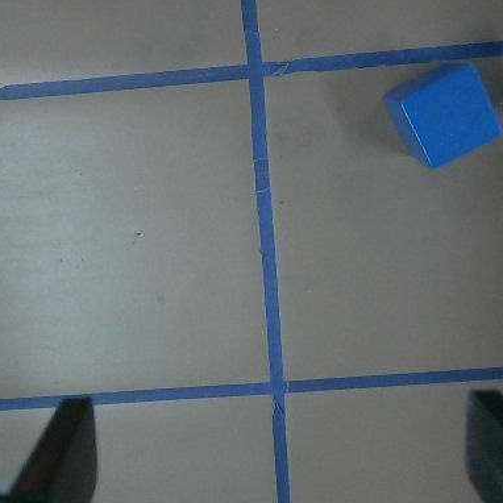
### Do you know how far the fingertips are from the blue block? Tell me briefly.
Around 26.1 centimetres to the blue block.

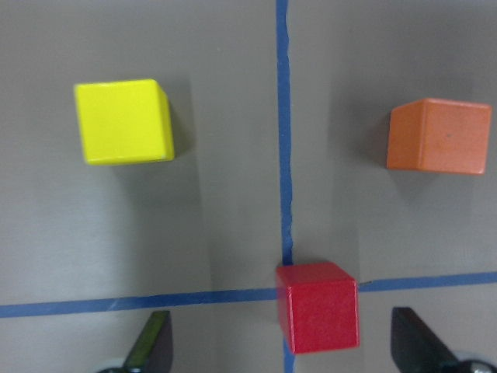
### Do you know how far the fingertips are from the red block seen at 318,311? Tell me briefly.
Around 9.2 centimetres to the red block seen at 318,311.

